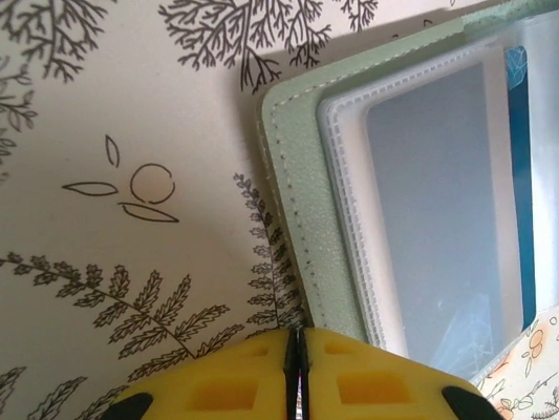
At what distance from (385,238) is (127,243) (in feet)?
0.17

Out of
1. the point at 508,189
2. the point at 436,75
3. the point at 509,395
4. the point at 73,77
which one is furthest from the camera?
the point at 509,395

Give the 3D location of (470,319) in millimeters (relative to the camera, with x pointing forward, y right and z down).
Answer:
(109, 51, 29)

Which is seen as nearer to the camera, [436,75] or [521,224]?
[436,75]

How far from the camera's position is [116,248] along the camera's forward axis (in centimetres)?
7.0

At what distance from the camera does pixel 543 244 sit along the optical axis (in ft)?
0.40

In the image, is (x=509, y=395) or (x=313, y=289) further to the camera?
(x=509, y=395)

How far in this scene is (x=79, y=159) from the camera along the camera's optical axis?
0.210 feet

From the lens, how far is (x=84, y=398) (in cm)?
7.4

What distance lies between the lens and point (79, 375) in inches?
2.86

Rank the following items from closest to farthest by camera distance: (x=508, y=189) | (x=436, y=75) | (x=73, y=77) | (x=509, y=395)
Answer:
(x=73, y=77), (x=436, y=75), (x=508, y=189), (x=509, y=395)

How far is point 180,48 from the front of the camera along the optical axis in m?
0.07

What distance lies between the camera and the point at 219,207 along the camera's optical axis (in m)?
0.08

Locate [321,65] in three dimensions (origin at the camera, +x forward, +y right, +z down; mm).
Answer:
(81, 8, -29)

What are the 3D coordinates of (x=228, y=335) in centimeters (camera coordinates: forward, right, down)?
(8.6, -1.1, 2.6)

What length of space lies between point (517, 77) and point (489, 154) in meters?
0.02

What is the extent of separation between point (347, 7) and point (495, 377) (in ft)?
0.46

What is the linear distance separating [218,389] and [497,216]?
0.263ft

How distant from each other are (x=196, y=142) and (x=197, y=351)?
0.04 m

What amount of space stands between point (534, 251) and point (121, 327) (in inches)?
4.46

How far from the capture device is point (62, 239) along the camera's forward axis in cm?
6.6

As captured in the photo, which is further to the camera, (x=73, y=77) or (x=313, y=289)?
(x=313, y=289)

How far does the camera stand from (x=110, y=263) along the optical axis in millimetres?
71
